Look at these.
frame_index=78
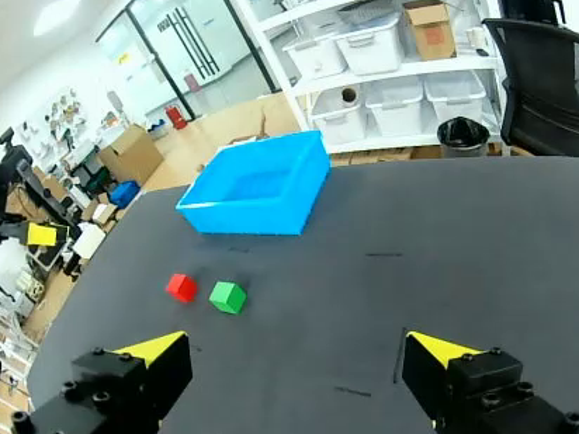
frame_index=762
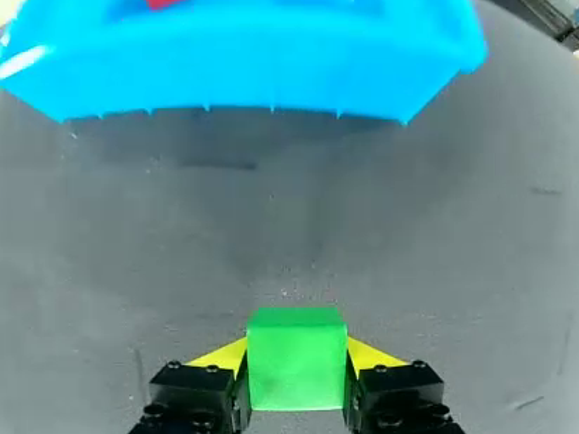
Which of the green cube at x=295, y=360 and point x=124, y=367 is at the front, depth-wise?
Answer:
Checking the green cube at x=295, y=360 against point x=124, y=367, the one with less depth is the green cube at x=295, y=360.
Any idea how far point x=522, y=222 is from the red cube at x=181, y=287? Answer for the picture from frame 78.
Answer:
The real-world distance between point x=522, y=222 and the red cube at x=181, y=287 is approximately 460 millimetres.
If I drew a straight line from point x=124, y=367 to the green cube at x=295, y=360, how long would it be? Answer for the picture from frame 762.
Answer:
As the crow flies, point x=124, y=367 to the green cube at x=295, y=360 is 105 millimetres.
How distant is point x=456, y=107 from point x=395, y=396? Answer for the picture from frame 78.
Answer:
A straight line from point x=395, y=396 to point x=456, y=107 would be 1411 millimetres long.
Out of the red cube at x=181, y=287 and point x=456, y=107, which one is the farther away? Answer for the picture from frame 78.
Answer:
Between point x=456, y=107 and the red cube at x=181, y=287, the one that lies farther from the camera is point x=456, y=107.
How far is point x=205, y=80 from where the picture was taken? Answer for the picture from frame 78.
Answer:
The distance between the lens and point x=205, y=80 is 3689 millimetres.
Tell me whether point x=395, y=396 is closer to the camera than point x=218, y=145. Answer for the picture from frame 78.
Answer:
yes
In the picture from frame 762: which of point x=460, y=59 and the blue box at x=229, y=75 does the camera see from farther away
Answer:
Seen from the camera, of point x=460, y=59 and the blue box at x=229, y=75 the further one is the blue box at x=229, y=75.
